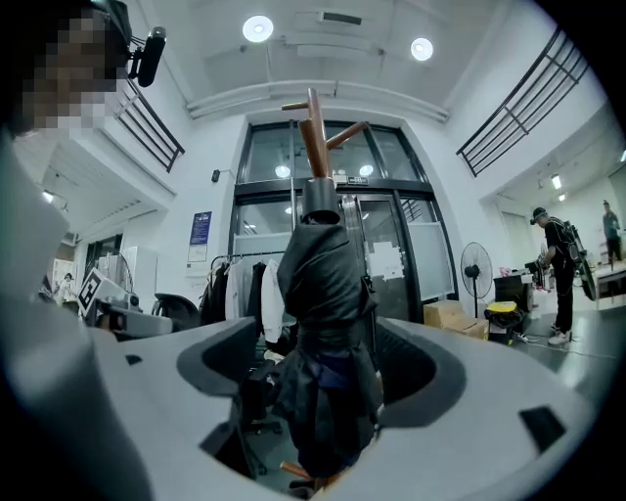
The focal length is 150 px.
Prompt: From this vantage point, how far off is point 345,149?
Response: 252.3 cm

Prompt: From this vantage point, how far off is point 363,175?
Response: 238.1 cm

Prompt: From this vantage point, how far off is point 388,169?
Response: 226.3 cm

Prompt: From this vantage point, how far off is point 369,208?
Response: 209.5 cm

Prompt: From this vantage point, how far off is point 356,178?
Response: 210.9 cm

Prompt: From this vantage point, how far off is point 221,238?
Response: 167.0 cm

